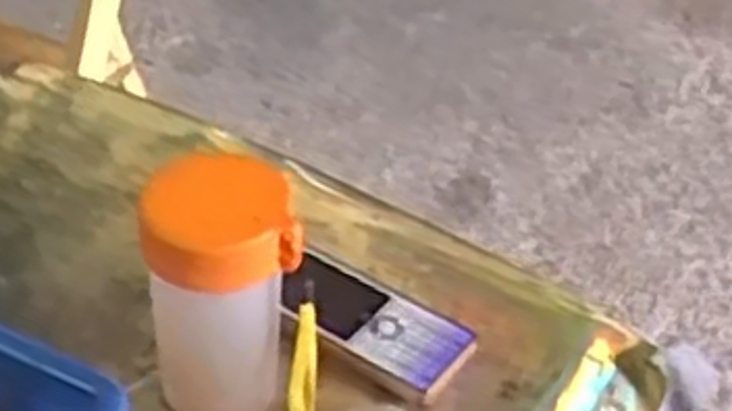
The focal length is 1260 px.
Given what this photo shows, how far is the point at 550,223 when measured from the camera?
5.317 ft

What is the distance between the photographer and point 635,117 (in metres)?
1.804

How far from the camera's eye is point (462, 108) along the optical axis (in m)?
1.801

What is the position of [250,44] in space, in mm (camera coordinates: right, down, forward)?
(-175, -245, 1924)

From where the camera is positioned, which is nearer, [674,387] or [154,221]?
[154,221]

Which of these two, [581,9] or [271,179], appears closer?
[271,179]

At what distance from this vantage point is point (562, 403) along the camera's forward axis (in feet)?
2.157

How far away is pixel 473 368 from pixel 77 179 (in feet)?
0.932

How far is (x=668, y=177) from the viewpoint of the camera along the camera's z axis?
1.702m

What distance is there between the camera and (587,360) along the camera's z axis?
68.5 cm

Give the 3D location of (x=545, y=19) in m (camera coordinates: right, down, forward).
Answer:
(0.286, -0.295, 2.011)

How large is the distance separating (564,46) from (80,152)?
4.131 feet

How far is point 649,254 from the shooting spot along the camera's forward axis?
5.074ft

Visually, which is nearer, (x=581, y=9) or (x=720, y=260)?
(x=720, y=260)

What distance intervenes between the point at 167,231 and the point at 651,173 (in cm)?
124.9

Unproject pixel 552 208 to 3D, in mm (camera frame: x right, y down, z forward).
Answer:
(242, 4, 1636)

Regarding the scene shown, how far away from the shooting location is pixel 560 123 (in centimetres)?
178.3

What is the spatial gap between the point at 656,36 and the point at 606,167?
1.144 ft

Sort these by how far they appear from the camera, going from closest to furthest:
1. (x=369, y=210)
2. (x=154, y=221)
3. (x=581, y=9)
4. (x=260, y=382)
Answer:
(x=154, y=221)
(x=260, y=382)
(x=369, y=210)
(x=581, y=9)

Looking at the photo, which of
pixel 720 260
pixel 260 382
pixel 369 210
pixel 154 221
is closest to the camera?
pixel 154 221

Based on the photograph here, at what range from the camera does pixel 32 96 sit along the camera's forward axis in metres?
0.846

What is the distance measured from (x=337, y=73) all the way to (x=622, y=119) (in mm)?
422

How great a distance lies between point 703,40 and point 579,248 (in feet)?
1.866
